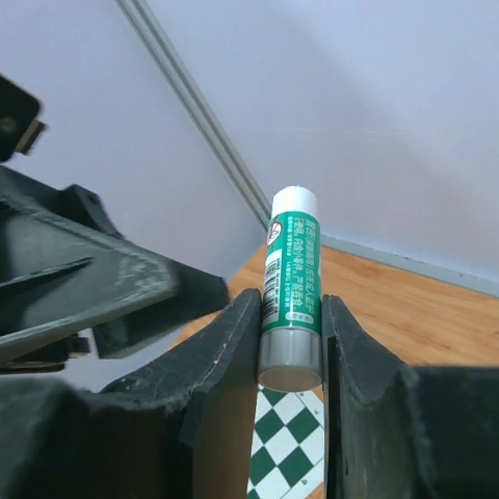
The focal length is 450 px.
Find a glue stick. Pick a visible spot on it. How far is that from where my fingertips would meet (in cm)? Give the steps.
Where the fingertips would meet: at (291, 301), depth: about 14.9 cm
Glue stick: at (290, 371), depth: about 12.4 cm
Forward = object depth - fingertip depth = 12.4 - 14.9 = -2.5 cm
Right of the fingertips: about 0.1 cm
Down from the fingertips: about 1.7 cm
Total distance = sqrt(forward^2 + right^2 + down^2) = sqrt((-2.5)^2 + 0.1^2 + 1.7^2) = 3.0 cm
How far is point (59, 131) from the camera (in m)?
0.666
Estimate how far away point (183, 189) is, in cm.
82.6
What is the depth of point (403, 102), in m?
0.507
